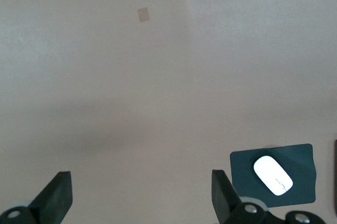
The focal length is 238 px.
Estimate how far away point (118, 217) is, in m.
0.61
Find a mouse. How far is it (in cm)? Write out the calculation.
Position in the image: (273, 174)
Edges: (258, 158), (286, 191)
Size in pixels = √((286 - 258)² + (191 - 158)²) = 43 px
Real size ≈ 10.7 cm
Depth = focal length × real size / size in pixels = 238 × 10.7 / 43 = 59.2 cm
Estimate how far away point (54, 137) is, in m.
0.59
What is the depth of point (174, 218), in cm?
61.0
